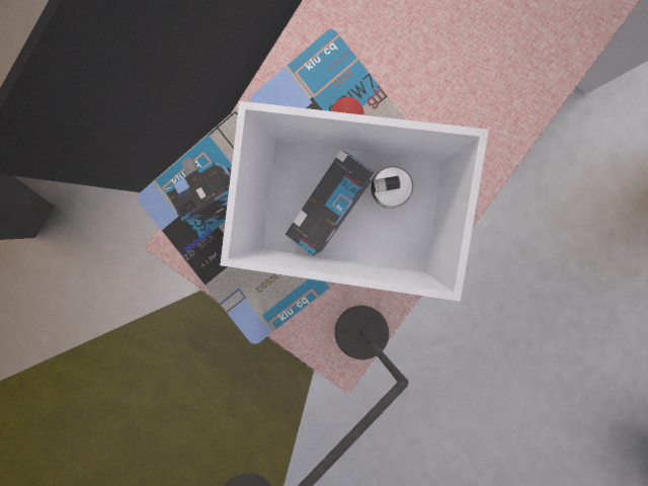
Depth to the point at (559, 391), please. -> ~140.5 cm
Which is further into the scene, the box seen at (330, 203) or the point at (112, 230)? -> The point at (112, 230)
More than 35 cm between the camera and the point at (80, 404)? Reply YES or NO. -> YES
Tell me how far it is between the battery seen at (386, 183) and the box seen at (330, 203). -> ~11.7 cm
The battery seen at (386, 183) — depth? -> ~69.0 cm
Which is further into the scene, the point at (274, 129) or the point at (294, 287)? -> The point at (294, 287)
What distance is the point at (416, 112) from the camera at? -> ~74.2 cm
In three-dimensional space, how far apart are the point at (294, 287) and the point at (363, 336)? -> ~18.7 cm
